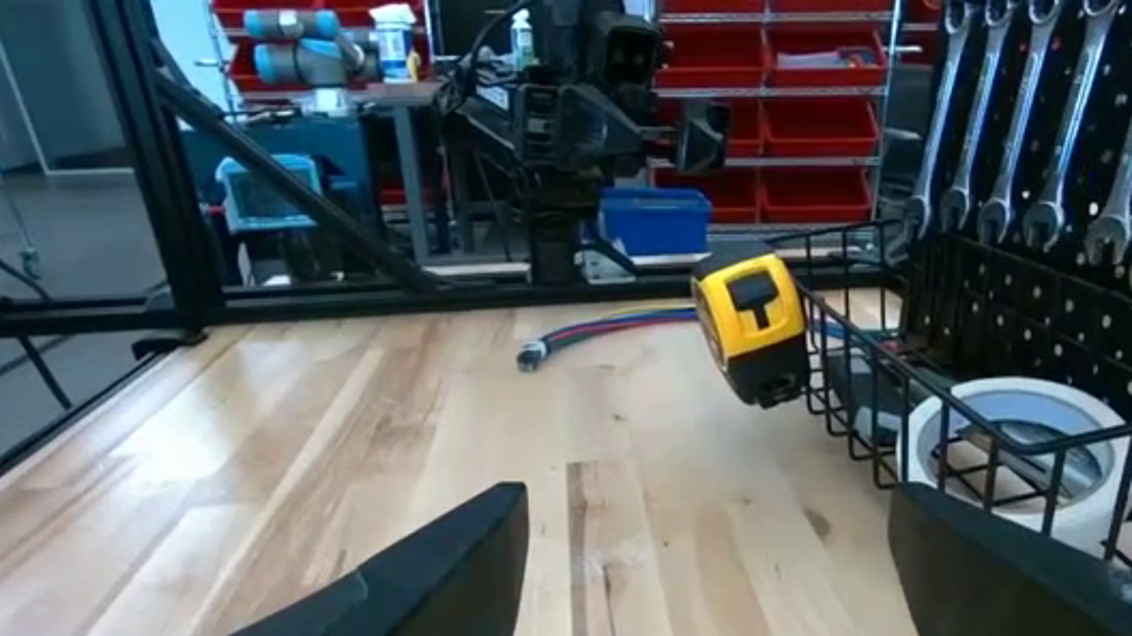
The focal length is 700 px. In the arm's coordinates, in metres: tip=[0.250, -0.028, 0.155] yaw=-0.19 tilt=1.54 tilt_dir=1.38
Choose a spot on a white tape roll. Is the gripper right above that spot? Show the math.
White tape roll: at (1036, 400)
Going straight down, the gripper lands: below the picture
Error right in the picture: about 0.180 m
Error up in the picture: about 0.222 m
Picture right, in the arm's axes = (cos(yaw), sin(yaw)) = (cos(-0.19), sin(-0.19)) = (0.982, -0.189)
Picture up, in the arm's axes = (-sin(yaw), cos(yaw)) = (0.189, 0.982)
Move = error right * picture right + error up * picture up = 0.180 * (0.982, -0.189) + 0.222 * (0.189, 0.982) = (0.219, 0.184) m
Target = tip + move = (0.250, -0.028) + (0.219, 0.184) = (0.469, 0.156) m
Distance to move = sqrt(0.219^2 + 0.184^2) = 0.286 m
Lined up (within 0.02 m)? 0.286 >= 0.02, so no
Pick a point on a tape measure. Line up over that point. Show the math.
Tape measure: at (750, 310)
Going straight down, the gripper lands: below the picture
Error right in the picture: about 0.046 m
Error up in the picture: about 0.278 m
Picture right, in the arm's axes = (cos(yaw), sin(yaw)) = (cos(-0.19), sin(-0.19)) = (0.982, -0.189)
Picture up, in the arm's axes = (-sin(yaw), cos(yaw)) = (0.189, 0.982)
Move = error right * picture right + error up * picture up = 0.046 * (0.982, -0.189) + 0.278 * (0.189, 0.982) = (0.098, 0.264) m
Target = tip + move = (0.250, -0.028) + (0.098, 0.264) = (0.348, 0.236) m
Distance to move = sqrt(0.098^2 + 0.264^2) = 0.282 m
Already lined up (within 0.02 m)? 0.282 >= 0.02, so no
